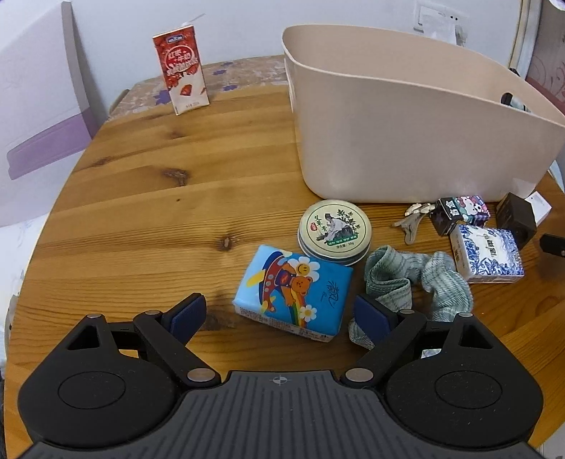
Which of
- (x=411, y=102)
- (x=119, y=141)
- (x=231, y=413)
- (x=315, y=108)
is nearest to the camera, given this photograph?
(x=231, y=413)

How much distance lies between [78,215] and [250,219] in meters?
0.209

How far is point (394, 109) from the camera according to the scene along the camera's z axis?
0.450ft

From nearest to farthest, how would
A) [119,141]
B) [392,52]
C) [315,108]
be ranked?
[315,108] → [392,52] → [119,141]

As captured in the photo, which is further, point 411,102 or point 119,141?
point 119,141

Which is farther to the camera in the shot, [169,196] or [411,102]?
[169,196]

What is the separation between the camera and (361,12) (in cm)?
43.5

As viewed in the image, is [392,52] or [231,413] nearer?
[231,413]

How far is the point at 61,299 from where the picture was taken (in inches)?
7.10

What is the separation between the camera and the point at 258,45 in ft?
1.623

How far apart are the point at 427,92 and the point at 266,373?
6.17 inches

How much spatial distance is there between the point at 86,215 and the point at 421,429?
327 millimetres

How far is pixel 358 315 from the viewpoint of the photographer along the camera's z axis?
0.127 meters

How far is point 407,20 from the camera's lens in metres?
0.443

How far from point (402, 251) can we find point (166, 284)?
0.186 m

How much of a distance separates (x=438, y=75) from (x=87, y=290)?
0.481m

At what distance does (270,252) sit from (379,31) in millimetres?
296

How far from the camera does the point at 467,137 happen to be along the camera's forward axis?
0.146 meters

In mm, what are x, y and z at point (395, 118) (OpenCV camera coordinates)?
(68, -67, 142)

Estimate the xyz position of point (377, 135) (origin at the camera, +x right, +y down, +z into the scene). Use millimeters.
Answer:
(60, -60, 156)

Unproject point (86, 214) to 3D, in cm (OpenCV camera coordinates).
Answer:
(-22.1, -1.7, 24.3)

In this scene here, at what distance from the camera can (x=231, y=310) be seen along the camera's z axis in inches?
6.93

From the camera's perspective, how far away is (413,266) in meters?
0.170
